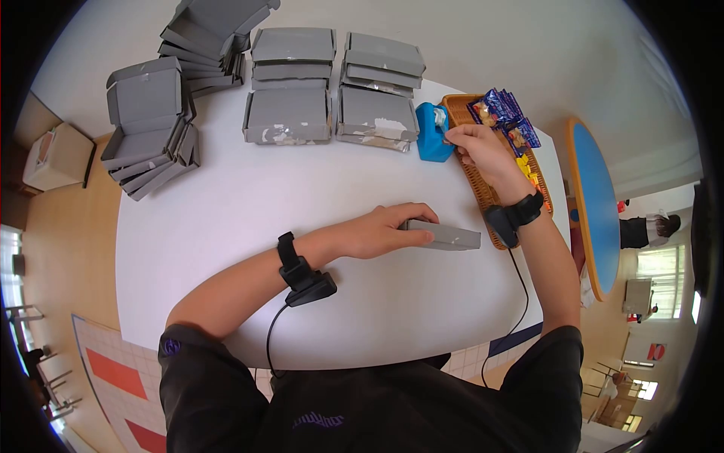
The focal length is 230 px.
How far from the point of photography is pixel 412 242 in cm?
28.2

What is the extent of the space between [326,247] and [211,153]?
0.273 meters

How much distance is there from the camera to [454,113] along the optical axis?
43.2cm

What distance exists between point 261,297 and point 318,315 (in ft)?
0.333

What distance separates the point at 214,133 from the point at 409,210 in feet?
1.179

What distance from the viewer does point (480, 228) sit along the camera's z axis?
421mm

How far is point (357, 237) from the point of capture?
280mm

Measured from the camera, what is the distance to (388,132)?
1.134 ft

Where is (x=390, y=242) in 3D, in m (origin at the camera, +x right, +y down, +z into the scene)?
(0.042, 0.008, 0.279)

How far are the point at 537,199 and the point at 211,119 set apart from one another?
1.845 ft

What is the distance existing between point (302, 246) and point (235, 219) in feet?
0.470

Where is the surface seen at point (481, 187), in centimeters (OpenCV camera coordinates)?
(24.9, -9.5, 40.2)

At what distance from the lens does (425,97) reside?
1.415 ft

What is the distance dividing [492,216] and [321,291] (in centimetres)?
26.6

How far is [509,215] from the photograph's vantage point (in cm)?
28.4

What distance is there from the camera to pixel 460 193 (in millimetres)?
422

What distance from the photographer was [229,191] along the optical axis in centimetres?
33.0

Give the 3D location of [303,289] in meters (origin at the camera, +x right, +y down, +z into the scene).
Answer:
(-0.069, 0.071, 0.297)
